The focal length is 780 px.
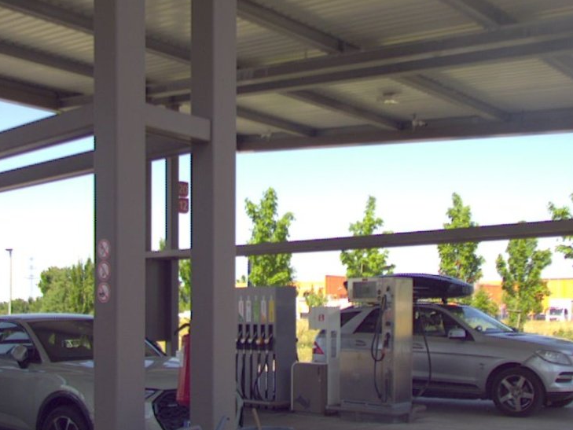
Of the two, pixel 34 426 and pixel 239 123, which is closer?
pixel 239 123

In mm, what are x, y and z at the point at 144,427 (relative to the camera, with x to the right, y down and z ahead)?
(-1212, 1746, 6450)

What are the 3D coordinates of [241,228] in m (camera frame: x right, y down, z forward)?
(-0.27, 0.08, 4.57)

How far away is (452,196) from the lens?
94.1 ft

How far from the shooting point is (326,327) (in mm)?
11936

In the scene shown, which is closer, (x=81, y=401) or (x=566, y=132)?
(x=81, y=401)

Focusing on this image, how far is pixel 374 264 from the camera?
32.0 m

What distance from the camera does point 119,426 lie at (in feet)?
20.8

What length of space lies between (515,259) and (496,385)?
72.8ft

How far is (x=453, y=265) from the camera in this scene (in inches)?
1086

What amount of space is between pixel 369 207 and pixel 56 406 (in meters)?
26.7

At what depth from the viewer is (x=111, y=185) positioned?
12.9ft

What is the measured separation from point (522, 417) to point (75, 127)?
9.12m

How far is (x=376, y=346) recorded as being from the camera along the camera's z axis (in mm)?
13070

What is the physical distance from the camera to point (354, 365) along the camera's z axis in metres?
11.5

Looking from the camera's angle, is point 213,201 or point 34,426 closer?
point 213,201

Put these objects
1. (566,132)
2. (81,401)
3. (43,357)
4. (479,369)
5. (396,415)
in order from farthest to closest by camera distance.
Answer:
(566,132) → (479,369) → (396,415) → (43,357) → (81,401)

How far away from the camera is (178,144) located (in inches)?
184

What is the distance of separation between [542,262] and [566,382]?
22421 mm

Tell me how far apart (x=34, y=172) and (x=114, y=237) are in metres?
2.08

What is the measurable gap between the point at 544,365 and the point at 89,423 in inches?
287

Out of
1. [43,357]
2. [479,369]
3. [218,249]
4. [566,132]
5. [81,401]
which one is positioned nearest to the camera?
[218,249]

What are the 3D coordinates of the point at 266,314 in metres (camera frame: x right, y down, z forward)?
(-0.32, 1.54, 12.53)
